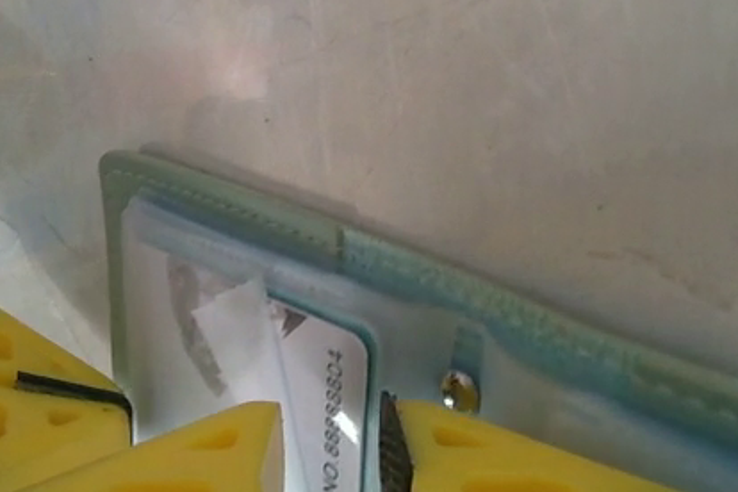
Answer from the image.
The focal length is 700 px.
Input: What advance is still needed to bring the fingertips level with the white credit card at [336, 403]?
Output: 0.011 m
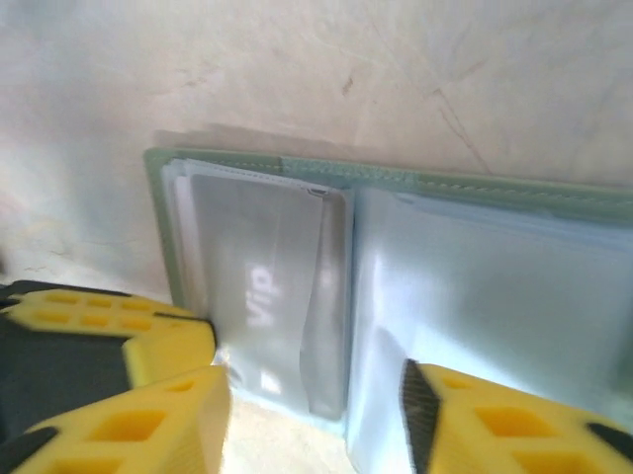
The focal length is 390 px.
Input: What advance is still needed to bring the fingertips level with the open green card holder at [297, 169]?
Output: 0.049 m
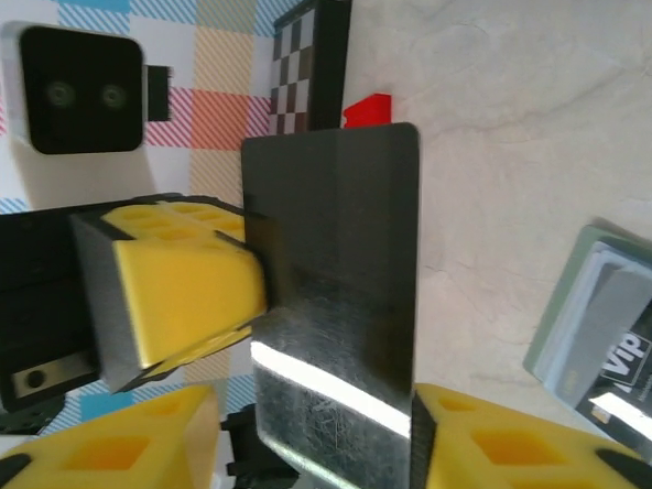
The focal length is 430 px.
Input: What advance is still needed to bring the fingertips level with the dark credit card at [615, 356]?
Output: 0.108 m
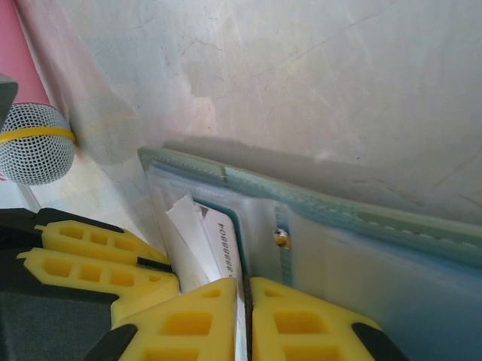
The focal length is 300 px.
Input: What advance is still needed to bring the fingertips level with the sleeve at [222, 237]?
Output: 0.015 m
